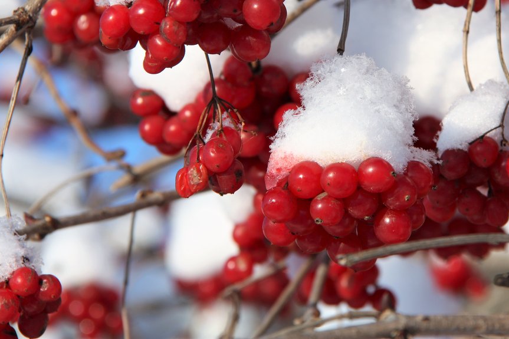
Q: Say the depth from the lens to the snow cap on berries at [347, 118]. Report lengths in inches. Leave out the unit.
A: 11.1
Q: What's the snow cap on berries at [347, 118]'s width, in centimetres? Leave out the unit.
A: 4.0
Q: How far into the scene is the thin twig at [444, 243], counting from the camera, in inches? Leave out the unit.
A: 11.0
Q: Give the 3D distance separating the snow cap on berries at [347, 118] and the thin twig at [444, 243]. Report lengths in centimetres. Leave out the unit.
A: 4.2
